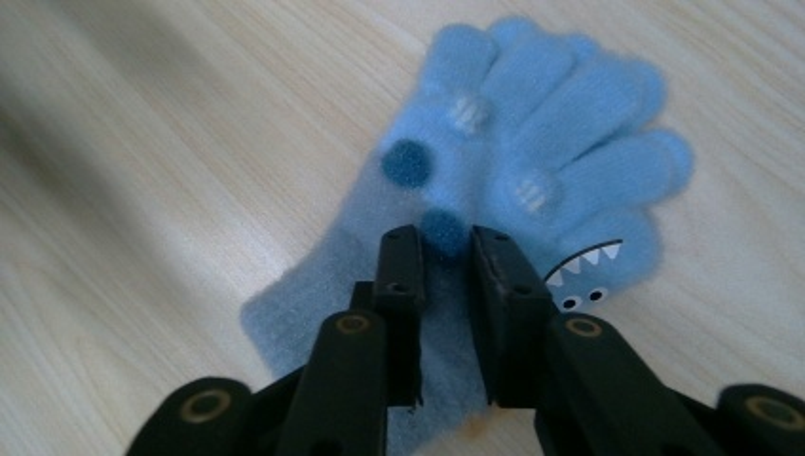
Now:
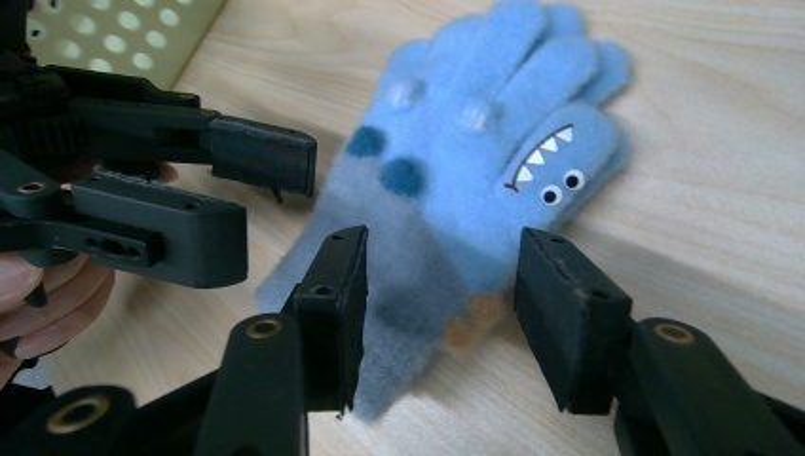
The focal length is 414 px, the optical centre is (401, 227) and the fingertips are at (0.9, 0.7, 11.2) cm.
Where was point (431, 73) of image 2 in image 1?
[501, 101]
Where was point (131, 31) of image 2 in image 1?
out of view
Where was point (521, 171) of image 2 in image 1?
[554, 274]
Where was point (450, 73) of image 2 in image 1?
[523, 117]
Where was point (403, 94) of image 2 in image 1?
[472, 118]
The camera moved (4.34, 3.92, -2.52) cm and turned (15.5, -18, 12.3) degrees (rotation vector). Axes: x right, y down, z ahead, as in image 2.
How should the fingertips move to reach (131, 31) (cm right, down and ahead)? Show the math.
Same point in image 1: out of view, so can't triangulate
Depth by eye ≈ 22.7 cm
Right of the camera ≈ -15.0 cm
Down from the camera ≈ -10.9 cm
Offset = (right, down, depth) - fingertips = (-15.0, -10.9, 22.7) - (0.9, 0.7, 11.2) = (-15.9, -11.6, 11.5) cm
Is that point where the fingertips would close? no
